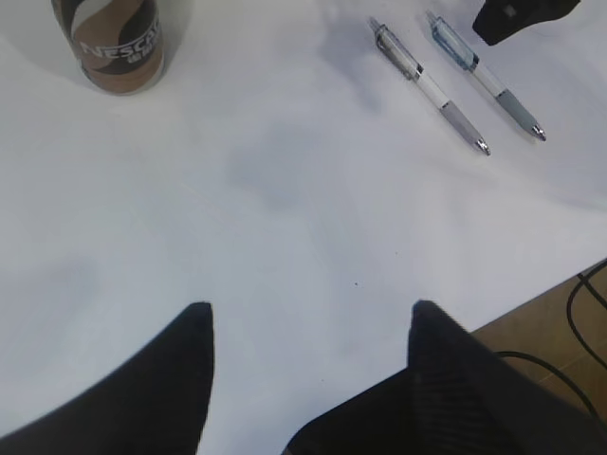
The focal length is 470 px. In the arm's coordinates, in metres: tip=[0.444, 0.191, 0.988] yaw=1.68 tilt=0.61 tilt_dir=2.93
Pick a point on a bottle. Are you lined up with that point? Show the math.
Bottle: pixel (115, 35)
Spot straight below the gripper: (241, 318)
Gap right in the picture ≈ -0.083 m
Gap up in the picture ≈ 0.157 m
Picture right, in the arm's axes = (cos(yaw), sin(yaw)) = (cos(1.68), sin(1.68)) = (-0.109, 0.994)
Picture up, in the arm's axes = (-sin(yaw), cos(yaw)) = (-0.994, -0.109)
Move = gap right × picture right + gap up × picture up = -0.083 × (-0.109, 0.994) + 0.157 × (-0.994, -0.109) = (-0.147, -0.100) m
Goal = tip + move = (0.444, 0.191) + (-0.147, -0.100) = (0.297, 0.091) m
Distance to move = √((-0.147)² + (-0.100)²) = 0.178 m
Lined up (within 0.02 m)? 0.178 ≥ 0.02, so no
